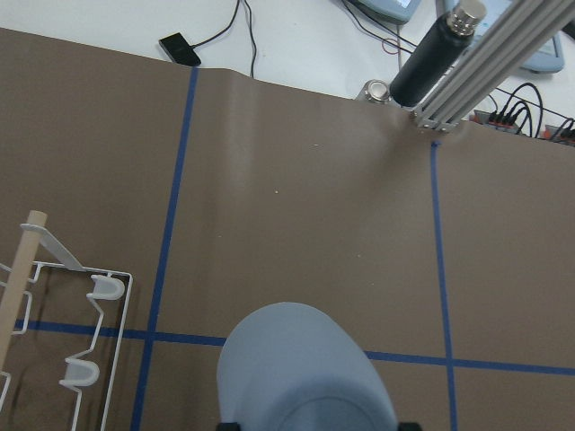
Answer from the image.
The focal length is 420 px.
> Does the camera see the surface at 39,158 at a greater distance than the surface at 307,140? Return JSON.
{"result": false}
